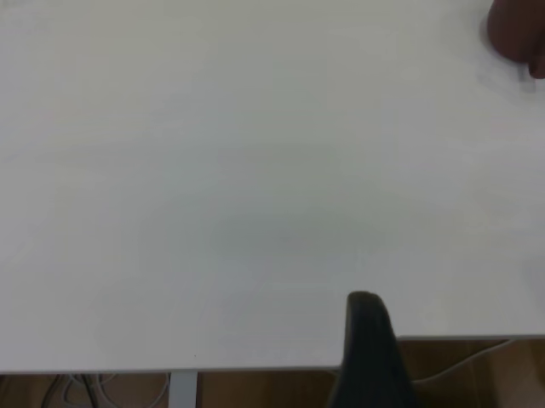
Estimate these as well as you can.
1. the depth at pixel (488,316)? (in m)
0.462 metres
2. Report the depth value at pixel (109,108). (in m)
0.559 metres
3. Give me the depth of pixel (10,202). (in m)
0.516 metres
